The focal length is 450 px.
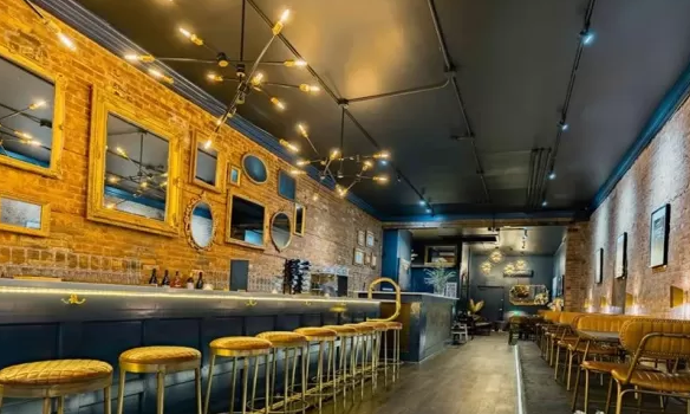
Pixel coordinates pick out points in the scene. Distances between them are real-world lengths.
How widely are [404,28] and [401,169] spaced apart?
16.0 feet

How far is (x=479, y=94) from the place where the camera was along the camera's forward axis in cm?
563

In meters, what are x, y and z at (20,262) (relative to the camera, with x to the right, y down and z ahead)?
(-2.44, 0.41, 3.24)

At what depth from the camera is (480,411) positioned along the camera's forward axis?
4.50 metres

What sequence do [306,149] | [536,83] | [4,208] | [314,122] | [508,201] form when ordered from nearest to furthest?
[4,208]
[536,83]
[314,122]
[306,149]
[508,201]

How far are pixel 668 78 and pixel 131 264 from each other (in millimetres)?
6039

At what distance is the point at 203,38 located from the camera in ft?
14.4

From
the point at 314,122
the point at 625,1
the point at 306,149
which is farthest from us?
the point at 306,149

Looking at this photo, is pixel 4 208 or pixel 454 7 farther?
pixel 454 7

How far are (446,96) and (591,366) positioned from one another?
3.45 meters

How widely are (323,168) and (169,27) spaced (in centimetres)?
501

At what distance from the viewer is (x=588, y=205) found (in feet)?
39.3

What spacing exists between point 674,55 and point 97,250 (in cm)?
586

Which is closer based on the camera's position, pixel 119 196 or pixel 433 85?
pixel 119 196

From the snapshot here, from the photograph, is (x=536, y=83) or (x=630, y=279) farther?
(x=630, y=279)

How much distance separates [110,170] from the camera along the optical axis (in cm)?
415

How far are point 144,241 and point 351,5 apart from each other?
2999 millimetres

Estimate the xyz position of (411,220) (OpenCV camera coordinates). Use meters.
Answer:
(1.94, 0.42, 13.55)

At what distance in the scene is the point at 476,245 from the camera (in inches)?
759

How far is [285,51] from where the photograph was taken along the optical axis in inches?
184

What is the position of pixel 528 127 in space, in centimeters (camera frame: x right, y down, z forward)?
(257, -111, 665)

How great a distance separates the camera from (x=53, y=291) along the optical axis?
2.11m

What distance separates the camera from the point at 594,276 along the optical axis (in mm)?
10640
